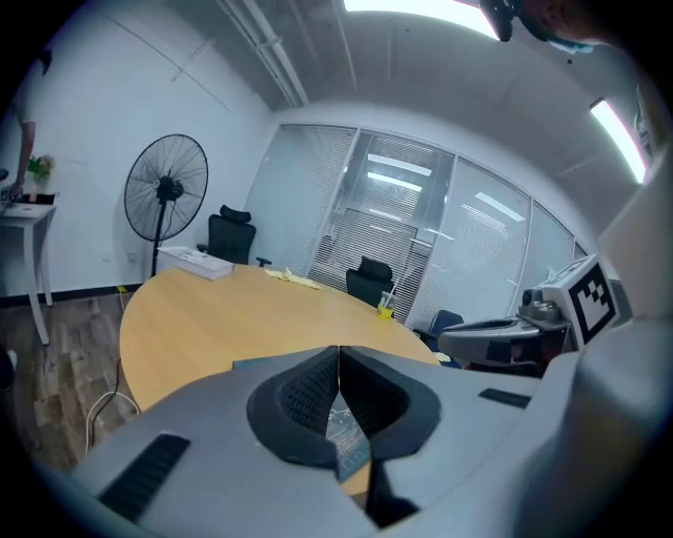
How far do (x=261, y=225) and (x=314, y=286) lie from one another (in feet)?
4.107

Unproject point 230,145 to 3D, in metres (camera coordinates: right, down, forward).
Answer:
(-1.203, -1.383, 1.326)

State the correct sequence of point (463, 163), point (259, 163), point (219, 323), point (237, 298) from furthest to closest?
point (259, 163), point (463, 163), point (237, 298), point (219, 323)

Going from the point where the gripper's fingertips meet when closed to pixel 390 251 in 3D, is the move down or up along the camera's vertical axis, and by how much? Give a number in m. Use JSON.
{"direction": "up", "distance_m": 0.200}

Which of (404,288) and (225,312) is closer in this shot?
(225,312)

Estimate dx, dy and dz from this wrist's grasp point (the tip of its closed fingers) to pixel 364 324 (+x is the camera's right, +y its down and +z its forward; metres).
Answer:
(0.098, 0.168, 0.478)

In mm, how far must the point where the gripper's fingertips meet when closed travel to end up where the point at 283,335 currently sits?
288

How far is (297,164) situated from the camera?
1582 mm

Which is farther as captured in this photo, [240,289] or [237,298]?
[240,289]

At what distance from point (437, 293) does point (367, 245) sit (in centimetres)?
81.4

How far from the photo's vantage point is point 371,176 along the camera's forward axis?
57.09 inches

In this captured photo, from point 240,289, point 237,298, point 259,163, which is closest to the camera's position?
point 237,298

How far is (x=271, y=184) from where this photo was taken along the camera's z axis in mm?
1650

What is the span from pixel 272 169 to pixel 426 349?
217.3 centimetres

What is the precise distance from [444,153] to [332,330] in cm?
197.4

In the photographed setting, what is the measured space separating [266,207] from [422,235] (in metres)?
1.679

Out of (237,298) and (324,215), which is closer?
(237,298)

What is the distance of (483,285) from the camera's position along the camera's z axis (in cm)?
121.7

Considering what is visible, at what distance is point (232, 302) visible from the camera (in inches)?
15.47

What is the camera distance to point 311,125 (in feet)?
5.000

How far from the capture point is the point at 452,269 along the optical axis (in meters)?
1.291

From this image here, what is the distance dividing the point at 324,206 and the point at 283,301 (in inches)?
48.42

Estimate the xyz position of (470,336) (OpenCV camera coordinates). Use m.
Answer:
(0.127, 0.066, 0.117)

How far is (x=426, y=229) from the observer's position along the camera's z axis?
1363mm

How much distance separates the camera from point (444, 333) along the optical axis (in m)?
0.142

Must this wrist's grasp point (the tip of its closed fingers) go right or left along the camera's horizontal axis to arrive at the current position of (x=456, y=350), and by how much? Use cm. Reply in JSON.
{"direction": "right", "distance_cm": 11.1}

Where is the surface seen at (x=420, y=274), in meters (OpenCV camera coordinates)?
(0.780, 0.071, 1.388)
